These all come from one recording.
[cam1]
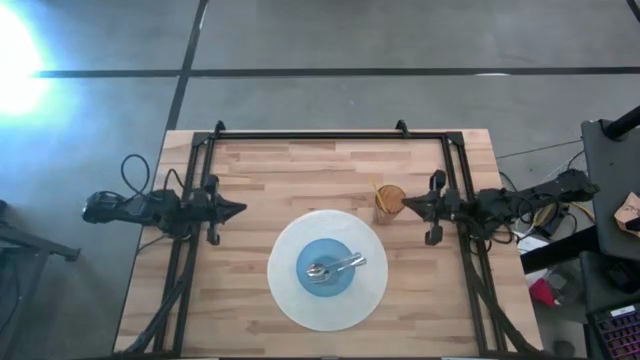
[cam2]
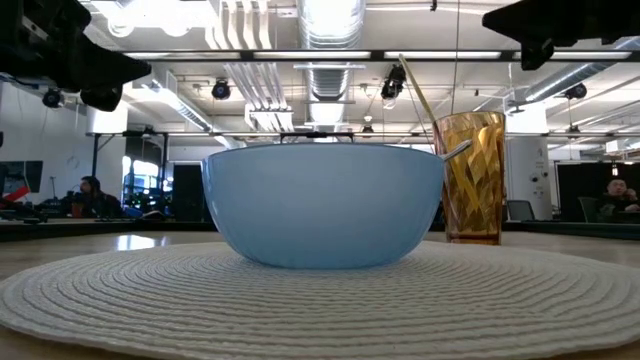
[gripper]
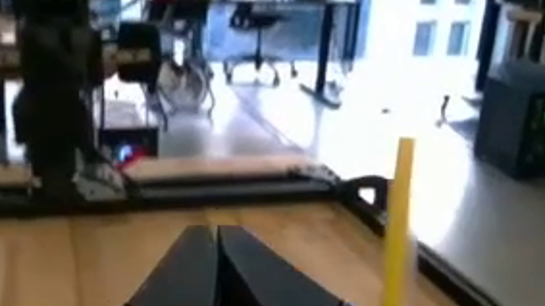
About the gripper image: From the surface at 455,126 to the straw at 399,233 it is 14 ft.
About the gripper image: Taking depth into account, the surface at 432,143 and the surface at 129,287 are 12 ft apart.
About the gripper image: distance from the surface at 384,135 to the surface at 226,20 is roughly 4 ft
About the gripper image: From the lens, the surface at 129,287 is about 2 ft away.
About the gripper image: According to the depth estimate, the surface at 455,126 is 14 ft from the camera.
